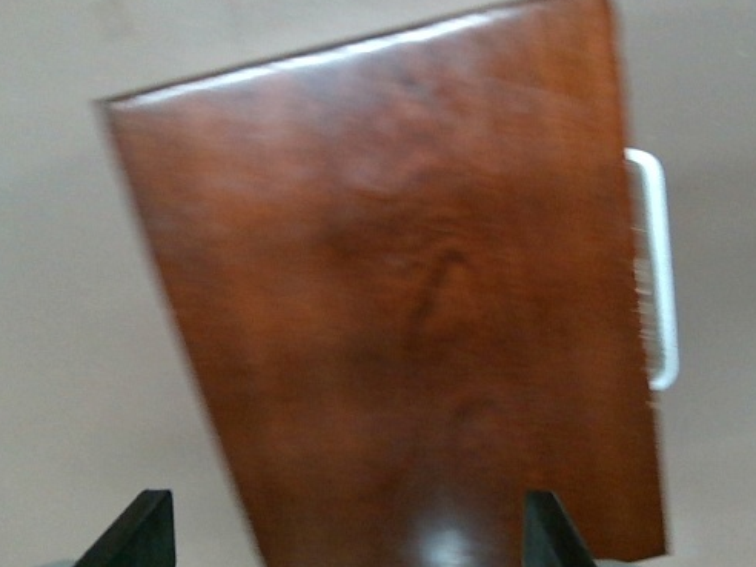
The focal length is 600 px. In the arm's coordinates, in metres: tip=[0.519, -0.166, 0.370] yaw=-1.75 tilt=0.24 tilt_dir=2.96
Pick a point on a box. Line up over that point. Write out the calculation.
Box: pixel (397, 305)
Going straight down, the gripper lands at: (367, 297)
Error right in the image ≈ 0.016 m
Error up in the image ≈ -0.005 m
Image right, in the arm's axes = (cos(yaw), sin(yaw)) = (cos(-1.75), sin(-1.75)) = (-0.178, -0.984)
Image up, in the arm's axes = (-sin(yaw), cos(yaw)) = (0.984, -0.178)
Move = error right · image right + error up · image up = 0.016 · (-0.178, -0.984) + (-0.005) · (0.984, -0.178) = (-0.008, -0.015) m
Goal = tip + move = (0.519, -0.166) + (-0.008, -0.015) = (0.511, -0.181) m
Length of the move = √((-0.008)² + (-0.015)²) = 0.017 m
Already lined up (within 0.02 m)? 0.017 < 0.02, so yes
